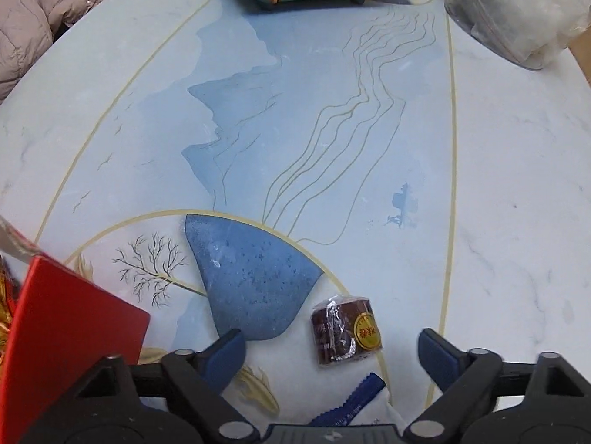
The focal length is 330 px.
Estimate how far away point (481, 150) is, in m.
0.258
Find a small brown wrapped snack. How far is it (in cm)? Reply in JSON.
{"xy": [344, 330], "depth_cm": 16.0}
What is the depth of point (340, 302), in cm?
16.8
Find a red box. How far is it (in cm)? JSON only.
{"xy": [70, 336], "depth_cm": 8.6}
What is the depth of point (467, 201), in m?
0.234
